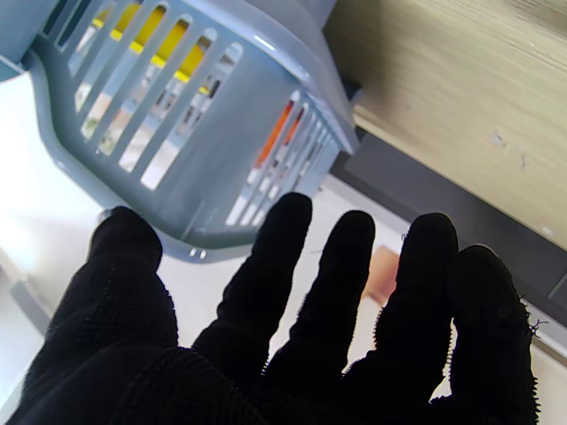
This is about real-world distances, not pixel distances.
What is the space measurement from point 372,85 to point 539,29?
20.1cm

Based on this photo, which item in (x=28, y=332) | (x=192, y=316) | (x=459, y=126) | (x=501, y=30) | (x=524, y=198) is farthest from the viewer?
(x=28, y=332)

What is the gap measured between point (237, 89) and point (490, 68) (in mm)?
151

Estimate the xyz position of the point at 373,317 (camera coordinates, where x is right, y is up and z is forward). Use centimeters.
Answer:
(15.7, -18.4, 56.3)

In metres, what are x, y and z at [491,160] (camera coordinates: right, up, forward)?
(0.207, 0.052, 0.322)

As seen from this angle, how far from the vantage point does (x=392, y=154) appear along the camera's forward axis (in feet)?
1.87

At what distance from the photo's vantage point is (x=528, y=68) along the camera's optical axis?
0.17 meters

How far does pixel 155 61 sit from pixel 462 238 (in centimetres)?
50.4

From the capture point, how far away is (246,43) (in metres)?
0.19

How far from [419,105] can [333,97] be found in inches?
5.08

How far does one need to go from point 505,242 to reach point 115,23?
563 mm

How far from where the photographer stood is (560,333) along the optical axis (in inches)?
18.48

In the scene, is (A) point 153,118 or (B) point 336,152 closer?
(A) point 153,118

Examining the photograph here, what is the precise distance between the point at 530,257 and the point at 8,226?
1124 millimetres

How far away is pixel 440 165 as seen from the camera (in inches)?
18.09

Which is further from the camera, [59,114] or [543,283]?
[543,283]

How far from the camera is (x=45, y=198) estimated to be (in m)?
0.79

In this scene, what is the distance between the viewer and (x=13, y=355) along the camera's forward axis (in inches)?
30.03

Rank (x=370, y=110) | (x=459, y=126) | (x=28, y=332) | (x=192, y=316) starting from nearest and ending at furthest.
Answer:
(x=459, y=126) → (x=370, y=110) → (x=192, y=316) → (x=28, y=332)

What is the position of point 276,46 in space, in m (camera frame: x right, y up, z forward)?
(-0.004, 0.088, 0.172)

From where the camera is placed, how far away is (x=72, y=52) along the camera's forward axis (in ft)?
0.72

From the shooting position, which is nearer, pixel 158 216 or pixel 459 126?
pixel 158 216

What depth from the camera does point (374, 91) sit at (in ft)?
1.16
